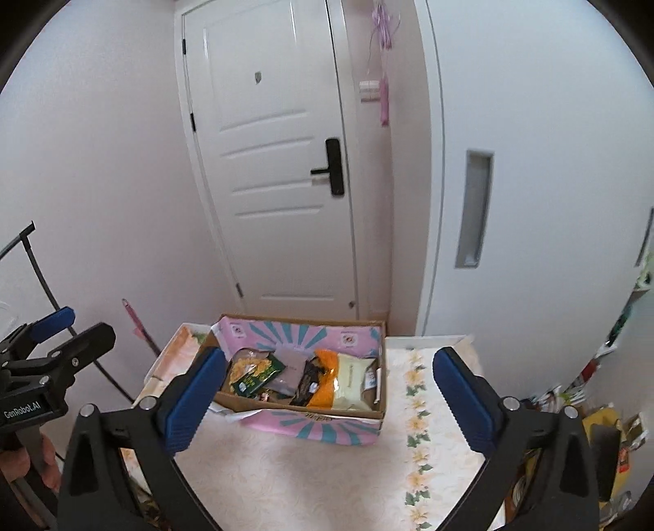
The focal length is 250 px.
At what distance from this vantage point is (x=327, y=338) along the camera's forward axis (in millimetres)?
436

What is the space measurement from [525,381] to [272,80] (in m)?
1.522

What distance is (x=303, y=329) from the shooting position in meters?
0.440

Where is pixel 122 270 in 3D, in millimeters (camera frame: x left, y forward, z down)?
(808, 743, -34)

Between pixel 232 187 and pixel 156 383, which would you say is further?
pixel 232 187

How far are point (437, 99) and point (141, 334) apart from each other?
3.042ft

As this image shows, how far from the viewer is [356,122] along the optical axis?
3.003 ft

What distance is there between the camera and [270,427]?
0.346 meters

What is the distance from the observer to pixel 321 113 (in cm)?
91.1

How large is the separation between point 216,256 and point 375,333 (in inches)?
48.83

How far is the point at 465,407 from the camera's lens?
0.248 feet

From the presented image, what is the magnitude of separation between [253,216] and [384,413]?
1189 mm

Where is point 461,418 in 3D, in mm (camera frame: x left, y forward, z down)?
(-53, 78, 55)

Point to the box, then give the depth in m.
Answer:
(300, 410), 0.291 m

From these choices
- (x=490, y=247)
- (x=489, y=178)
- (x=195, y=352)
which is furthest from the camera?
(x=195, y=352)

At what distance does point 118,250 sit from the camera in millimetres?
719

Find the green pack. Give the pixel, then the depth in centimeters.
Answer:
[258, 376], 38.9 centimeters

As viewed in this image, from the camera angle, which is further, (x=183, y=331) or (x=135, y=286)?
(x=135, y=286)

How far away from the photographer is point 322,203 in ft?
3.804
